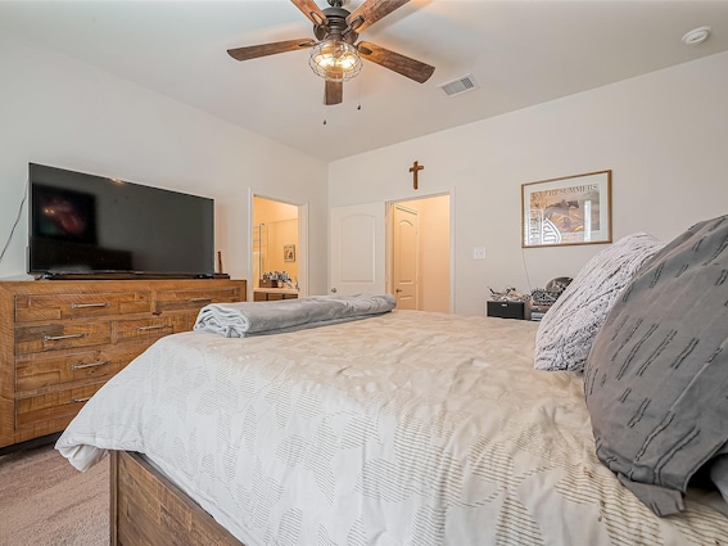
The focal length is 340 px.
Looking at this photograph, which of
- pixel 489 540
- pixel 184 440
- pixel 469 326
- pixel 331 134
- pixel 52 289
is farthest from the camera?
pixel 331 134

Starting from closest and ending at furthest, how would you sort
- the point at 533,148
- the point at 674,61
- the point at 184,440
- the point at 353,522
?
the point at 353,522 < the point at 184,440 < the point at 674,61 < the point at 533,148

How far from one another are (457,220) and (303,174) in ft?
6.77

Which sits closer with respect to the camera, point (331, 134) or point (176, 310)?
point (176, 310)

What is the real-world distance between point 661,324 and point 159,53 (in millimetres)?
3192

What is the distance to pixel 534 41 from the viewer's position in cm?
229

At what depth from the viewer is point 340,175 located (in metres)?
4.62

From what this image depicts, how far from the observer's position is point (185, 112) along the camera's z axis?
124 inches

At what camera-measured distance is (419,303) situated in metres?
5.06

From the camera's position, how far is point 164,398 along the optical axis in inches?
39.4

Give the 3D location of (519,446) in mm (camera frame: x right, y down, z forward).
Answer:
(235, 262, 511)

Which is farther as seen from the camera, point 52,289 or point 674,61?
point 674,61

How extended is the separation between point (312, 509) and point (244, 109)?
3.46m

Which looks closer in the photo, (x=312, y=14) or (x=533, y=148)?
(x=312, y=14)

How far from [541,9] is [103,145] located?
324cm

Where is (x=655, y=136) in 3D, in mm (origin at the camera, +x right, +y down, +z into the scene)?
(2280, -1065, 2648)

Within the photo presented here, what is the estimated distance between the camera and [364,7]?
1714 millimetres

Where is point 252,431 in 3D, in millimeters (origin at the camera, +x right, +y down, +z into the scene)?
(-256, 361, 770)

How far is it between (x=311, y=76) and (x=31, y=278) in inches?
98.3

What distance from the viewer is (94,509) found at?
154 centimetres

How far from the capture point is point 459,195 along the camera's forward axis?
363 centimetres

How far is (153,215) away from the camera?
8.94 ft

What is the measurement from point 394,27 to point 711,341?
2409 mm
